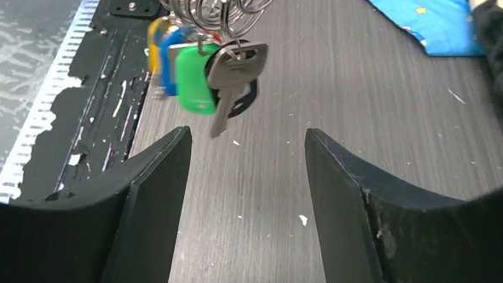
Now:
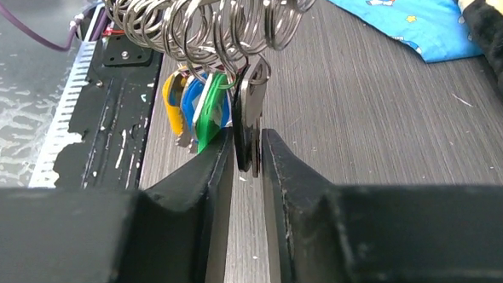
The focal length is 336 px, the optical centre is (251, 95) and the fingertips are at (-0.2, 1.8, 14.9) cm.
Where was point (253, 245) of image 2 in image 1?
[239, 206]
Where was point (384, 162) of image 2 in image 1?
[374, 144]
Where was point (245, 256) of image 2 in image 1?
[230, 214]
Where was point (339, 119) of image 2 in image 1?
[337, 99]
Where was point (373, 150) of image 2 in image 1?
[365, 132]
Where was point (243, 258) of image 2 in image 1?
[228, 216]
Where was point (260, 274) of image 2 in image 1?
[243, 232]
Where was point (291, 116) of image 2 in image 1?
[290, 89]
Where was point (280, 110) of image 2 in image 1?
[280, 81]
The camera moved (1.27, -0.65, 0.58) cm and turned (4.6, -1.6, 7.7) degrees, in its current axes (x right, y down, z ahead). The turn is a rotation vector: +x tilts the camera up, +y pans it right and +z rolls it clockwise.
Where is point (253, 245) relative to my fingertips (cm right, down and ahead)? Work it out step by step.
In image 1: (239, 206)
Lens distortion: small, but the parallax is too slight for a reliable depth
Depth ≈ 32.3 cm
Right of the camera ≈ 0.2 cm
Down from the camera ≈ 14.6 cm
From the fingertips = (right, down, depth) − fingertips = (0.2, 14.6, 32.3) − (-0.2, 1.8, 14.9) = (0.4, 12.8, 17.4) cm
Would closing now pinch that exact spot? no
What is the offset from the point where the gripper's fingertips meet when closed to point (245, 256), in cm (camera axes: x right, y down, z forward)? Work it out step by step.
In image 1: (230, 214)
Lens distortion: small, but the parallax is too slight for a reliable depth
Depth ≈ 31.8 cm
Right of the camera ≈ -0.7 cm
Down from the camera ≈ 15.4 cm
From the fingertips = (right, down, depth) − fingertips = (-0.7, 15.4, 31.8) − (-0.2, 1.8, 14.9) = (-0.5, 13.6, 16.9) cm
Would closing now pinch that exact spot? no
